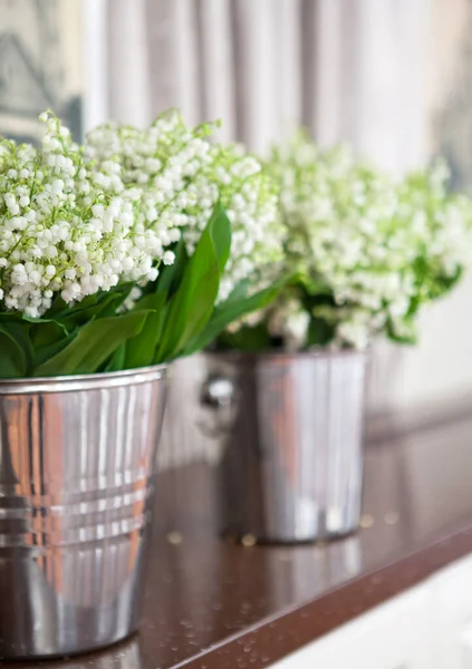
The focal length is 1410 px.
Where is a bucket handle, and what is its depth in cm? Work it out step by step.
Position in the image: (218, 405)
Edges: (215, 438), (220, 374)
Size in the image = sqrt((220 - 215)^2 + (438 - 374)^2) = 64 px
True size: about 4.7 cm
Distance from the camera = focal length * true size / size in the image = 1410 * 4.7 / 64 = 103.5 cm
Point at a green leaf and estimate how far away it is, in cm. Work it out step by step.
Position in the image: (196, 288)
Edges: (167, 360), (225, 214)
Size in the image = sqrt((225 - 167)^2 + (360 - 214)^2) = 157 px
True size: about 9.2 cm
Distance from the camera = focal length * true size / size in the image = 1410 * 9.2 / 157 = 82.6 cm
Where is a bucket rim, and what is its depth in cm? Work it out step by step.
Position in the image: (288, 355)
Edges: (205, 355), (368, 354)
Size in the image = sqrt((368 - 205)^2 + (355 - 354)^2) = 163 px
True size: about 11.6 cm
Distance from the camera = focal length * true size / size in the image = 1410 * 11.6 / 163 = 100.3 cm
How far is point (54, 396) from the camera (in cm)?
78.7
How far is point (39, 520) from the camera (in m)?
0.796
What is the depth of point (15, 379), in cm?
78.2
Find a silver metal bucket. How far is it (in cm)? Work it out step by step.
Position in the image: (289, 443)
Edges: (280, 354), (296, 541)
Size in the image = sqrt((296 - 280)^2 + (541 - 354)^2) = 188 px
True size: about 13.5 cm
Distance from the camera = focal length * true size / size in the image = 1410 * 13.5 / 188 = 101.2 cm
